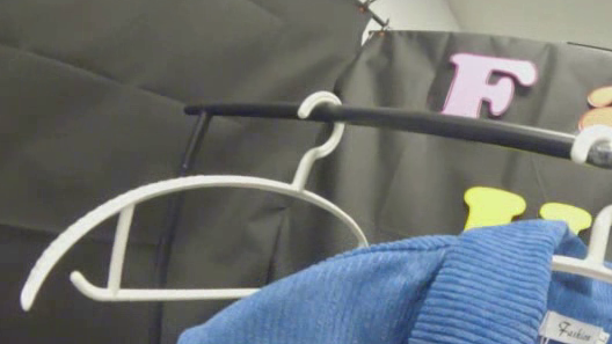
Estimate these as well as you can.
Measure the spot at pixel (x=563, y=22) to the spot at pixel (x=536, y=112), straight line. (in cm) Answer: 209.5 cm
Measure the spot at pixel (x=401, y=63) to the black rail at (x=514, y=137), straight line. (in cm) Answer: 119.1 cm
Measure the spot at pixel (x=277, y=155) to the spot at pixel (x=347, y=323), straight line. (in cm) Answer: 108.6 cm
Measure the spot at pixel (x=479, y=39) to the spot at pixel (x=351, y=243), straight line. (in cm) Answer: 94.4 cm
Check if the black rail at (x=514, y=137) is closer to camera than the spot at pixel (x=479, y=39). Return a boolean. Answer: true
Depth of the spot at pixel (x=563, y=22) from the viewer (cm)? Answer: 220.1 cm
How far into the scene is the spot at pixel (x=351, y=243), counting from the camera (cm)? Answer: 107.2 cm
